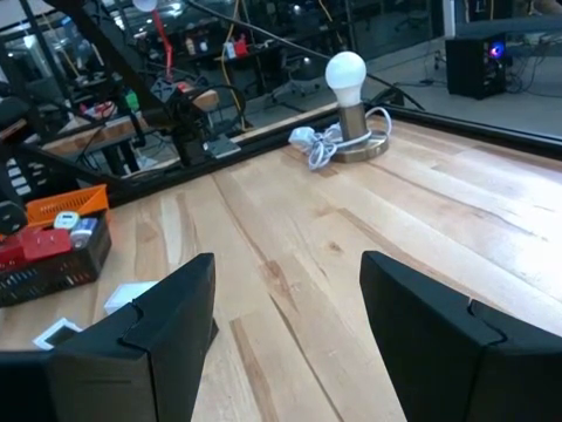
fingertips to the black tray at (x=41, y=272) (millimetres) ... 267 left / 171 down / 293 forward
